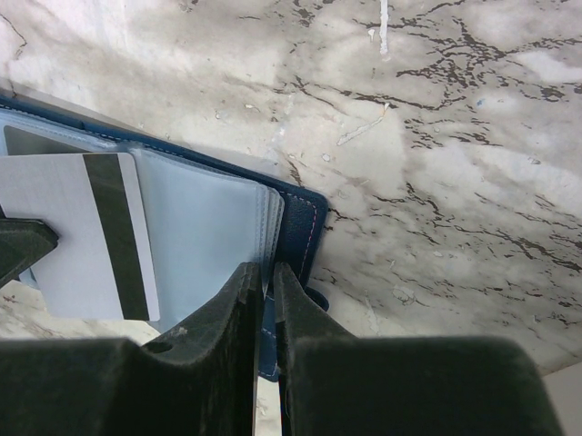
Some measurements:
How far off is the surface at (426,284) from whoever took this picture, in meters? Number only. 0.140
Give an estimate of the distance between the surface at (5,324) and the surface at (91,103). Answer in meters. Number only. 0.210
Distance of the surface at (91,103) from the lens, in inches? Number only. 6.1
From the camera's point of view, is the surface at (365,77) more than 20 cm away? Nope.
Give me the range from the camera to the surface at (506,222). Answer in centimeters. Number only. 12.1
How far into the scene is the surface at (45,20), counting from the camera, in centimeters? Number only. 14.5
